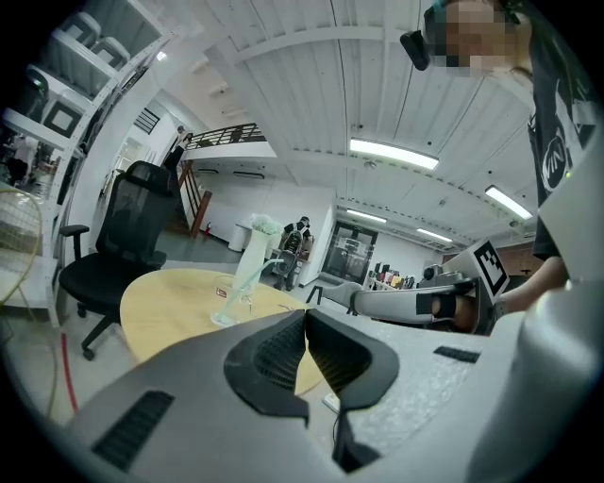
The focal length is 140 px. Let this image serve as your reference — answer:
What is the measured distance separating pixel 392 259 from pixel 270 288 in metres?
5.589

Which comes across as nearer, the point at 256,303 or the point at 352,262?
the point at 256,303

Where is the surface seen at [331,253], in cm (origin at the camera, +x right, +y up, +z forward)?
(110.6, -51.9, 547.4)

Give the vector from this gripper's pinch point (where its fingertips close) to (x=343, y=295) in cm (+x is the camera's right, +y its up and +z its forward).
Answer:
(44.1, -56.4, 137.8)

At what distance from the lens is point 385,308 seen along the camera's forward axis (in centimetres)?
11.4

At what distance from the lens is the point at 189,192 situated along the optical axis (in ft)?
11.960

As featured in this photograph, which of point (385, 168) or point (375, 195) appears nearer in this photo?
point (385, 168)

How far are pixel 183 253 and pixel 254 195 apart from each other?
9.513ft

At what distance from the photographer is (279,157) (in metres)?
2.852

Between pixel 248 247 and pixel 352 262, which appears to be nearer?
pixel 248 247

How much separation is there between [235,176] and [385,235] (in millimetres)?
6048

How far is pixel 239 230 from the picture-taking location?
3.740m

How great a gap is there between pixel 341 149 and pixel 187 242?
141.15 inches

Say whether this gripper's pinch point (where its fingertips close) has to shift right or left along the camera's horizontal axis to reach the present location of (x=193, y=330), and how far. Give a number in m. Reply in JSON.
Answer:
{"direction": "left", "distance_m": 0.224}

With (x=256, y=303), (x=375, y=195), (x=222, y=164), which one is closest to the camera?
(x=256, y=303)

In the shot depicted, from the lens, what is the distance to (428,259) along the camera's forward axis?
458.0 cm

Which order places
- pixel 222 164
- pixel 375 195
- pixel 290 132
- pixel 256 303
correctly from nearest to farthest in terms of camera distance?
pixel 256 303
pixel 290 132
pixel 375 195
pixel 222 164

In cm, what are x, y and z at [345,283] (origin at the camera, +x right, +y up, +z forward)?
(48.5, -49.7, 155.5)

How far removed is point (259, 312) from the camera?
15.55 inches

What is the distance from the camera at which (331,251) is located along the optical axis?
548.3 cm

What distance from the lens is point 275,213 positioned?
157.67 inches

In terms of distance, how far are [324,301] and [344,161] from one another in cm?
283.5

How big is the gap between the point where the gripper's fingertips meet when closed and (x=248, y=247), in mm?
455

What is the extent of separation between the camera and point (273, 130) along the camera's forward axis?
2174mm

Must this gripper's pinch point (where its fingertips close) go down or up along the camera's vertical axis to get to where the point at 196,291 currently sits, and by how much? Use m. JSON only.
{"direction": "down", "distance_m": 0.105}

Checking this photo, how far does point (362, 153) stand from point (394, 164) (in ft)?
2.087

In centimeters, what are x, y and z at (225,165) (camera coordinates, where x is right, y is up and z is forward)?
(-275.0, 262.7, 434.2)
